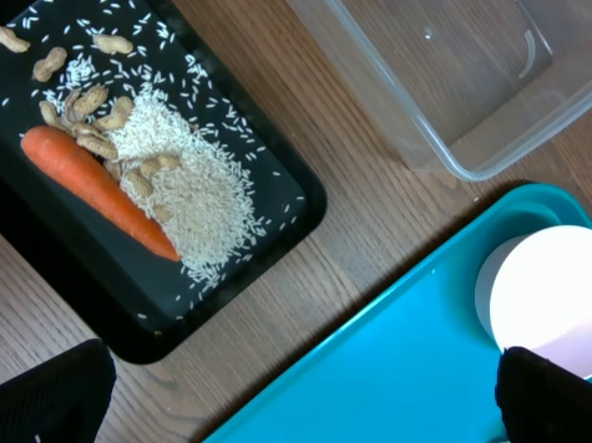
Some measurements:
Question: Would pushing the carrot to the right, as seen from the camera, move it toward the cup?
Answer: Yes

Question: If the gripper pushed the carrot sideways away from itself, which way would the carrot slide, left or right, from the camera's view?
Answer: Left

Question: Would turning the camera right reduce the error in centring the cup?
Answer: Yes

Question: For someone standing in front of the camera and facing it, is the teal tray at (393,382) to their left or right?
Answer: Left

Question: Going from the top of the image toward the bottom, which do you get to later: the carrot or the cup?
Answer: The cup

